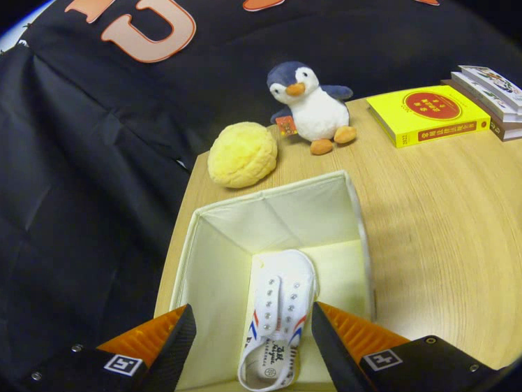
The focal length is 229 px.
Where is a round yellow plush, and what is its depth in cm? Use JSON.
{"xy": [243, 154], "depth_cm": 44.0}
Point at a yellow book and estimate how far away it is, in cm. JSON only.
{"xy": [428, 116], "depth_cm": 31.6}
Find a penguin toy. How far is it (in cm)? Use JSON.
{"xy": [309, 108], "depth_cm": 39.4}
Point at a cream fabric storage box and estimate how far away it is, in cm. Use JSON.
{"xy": [215, 234], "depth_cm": 31.9}
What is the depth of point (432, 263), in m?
0.235
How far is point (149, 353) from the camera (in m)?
0.082
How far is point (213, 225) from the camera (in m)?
0.315
